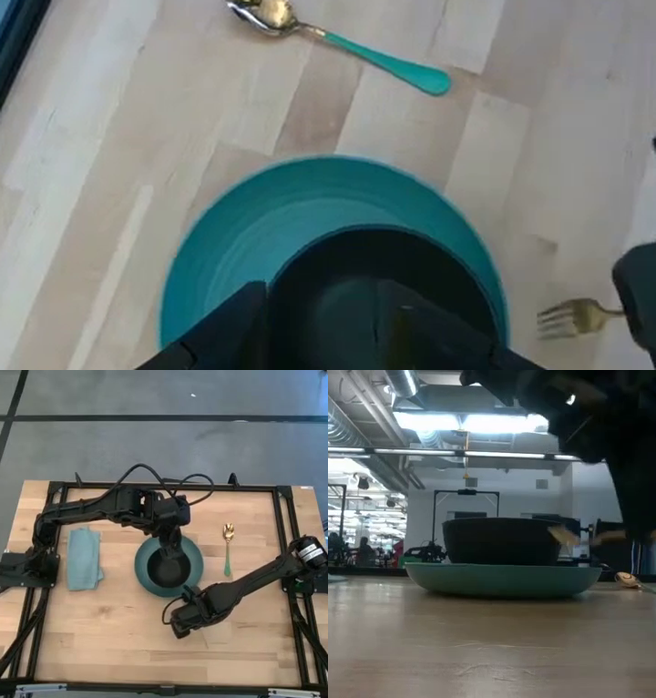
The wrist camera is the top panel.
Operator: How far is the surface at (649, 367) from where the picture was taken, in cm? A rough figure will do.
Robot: About 37 cm from the camera.
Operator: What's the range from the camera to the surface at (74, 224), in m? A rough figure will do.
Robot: 0.38 m.
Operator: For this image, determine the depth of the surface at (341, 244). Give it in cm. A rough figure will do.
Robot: About 31 cm.
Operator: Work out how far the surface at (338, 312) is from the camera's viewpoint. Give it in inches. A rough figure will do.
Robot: It's about 13 in away.
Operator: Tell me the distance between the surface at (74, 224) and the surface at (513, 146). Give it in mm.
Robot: ~366 mm
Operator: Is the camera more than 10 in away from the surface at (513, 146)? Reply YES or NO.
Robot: YES
